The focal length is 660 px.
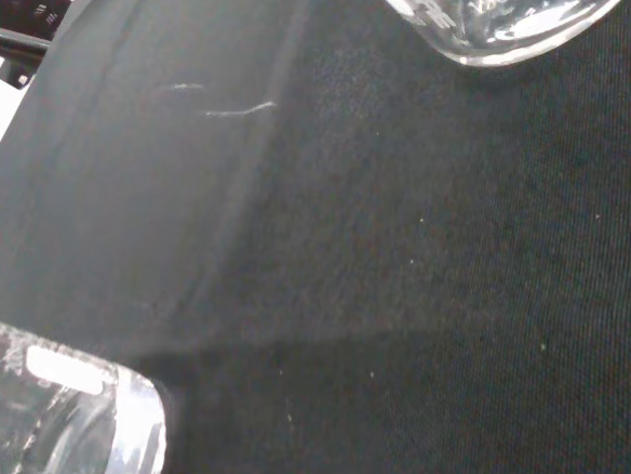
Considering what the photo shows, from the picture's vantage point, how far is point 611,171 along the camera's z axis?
120mm

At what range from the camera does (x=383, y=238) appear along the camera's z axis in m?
0.158

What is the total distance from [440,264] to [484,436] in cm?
3.9

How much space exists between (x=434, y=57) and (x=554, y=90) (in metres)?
0.045

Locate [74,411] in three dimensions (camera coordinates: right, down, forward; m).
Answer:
(-0.065, 0.047, 0.178)

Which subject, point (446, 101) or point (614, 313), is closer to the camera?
point (614, 313)

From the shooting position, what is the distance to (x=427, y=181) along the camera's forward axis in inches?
6.13

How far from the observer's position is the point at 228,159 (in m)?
0.244

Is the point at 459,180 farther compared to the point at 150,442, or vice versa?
the point at 150,442

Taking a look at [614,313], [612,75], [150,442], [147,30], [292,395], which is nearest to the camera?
[614,313]

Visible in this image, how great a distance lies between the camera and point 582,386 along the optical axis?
106mm

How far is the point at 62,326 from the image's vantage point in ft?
0.957

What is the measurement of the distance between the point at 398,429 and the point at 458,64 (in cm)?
9.2

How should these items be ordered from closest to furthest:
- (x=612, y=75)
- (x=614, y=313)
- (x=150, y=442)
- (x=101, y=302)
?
(x=614, y=313) < (x=612, y=75) < (x=150, y=442) < (x=101, y=302)

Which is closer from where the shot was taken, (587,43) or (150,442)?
(587,43)

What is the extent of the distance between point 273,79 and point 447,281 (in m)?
0.136

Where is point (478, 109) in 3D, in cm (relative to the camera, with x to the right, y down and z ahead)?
(3.8, -3.0, 15.4)

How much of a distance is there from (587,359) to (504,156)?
0.050 meters

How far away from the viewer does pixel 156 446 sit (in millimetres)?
182

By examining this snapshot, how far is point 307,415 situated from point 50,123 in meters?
0.434

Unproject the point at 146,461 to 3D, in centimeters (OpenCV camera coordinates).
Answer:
(-4.5, 6.0, 17.9)

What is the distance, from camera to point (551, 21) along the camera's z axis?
146 mm

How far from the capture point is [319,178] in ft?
0.628
